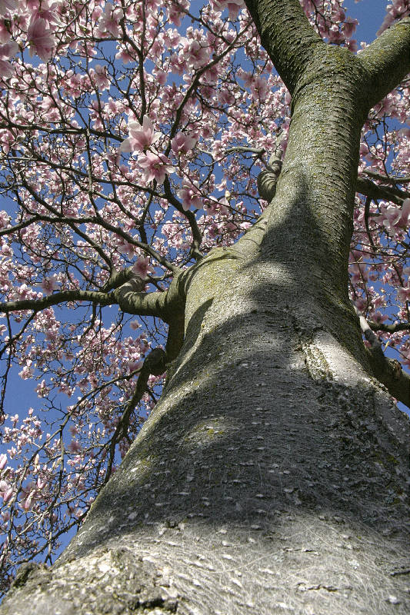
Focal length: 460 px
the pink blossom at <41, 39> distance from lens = 1059 mm
